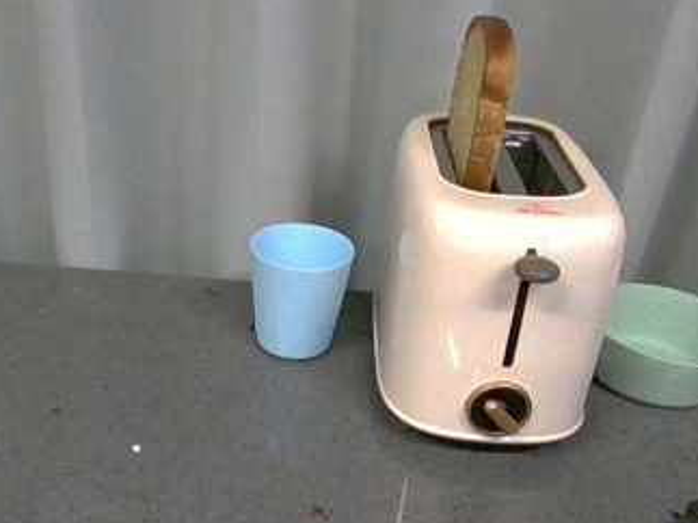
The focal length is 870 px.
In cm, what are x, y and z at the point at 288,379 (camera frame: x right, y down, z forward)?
(-4.4, 8.5, 62.1)

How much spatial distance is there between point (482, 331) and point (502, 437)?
0.08 meters

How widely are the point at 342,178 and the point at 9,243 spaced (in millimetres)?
309

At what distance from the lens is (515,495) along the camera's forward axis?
0.53 metres

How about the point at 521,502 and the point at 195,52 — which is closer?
the point at 521,502

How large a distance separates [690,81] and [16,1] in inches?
20.17

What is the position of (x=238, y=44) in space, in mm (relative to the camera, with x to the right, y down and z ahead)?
(-86, -166, 676)

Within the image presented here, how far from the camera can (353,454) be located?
1.800 feet

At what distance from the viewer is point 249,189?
0.72 meters

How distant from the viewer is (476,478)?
1.776 feet

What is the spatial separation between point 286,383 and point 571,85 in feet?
1.05

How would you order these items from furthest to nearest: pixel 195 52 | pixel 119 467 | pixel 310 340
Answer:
pixel 195 52
pixel 310 340
pixel 119 467

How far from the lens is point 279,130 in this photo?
70.0cm

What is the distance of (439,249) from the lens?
513 millimetres

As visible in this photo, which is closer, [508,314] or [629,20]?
[508,314]

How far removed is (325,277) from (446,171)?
4.43 inches

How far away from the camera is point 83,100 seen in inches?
26.88

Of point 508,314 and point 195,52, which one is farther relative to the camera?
point 195,52

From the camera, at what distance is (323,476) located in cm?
52.8

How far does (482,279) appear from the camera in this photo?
50.9cm

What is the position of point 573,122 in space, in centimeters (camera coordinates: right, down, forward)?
(17.3, -10.7, 71.9)

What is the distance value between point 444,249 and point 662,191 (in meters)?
0.30

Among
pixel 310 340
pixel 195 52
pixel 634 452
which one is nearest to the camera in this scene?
pixel 634 452
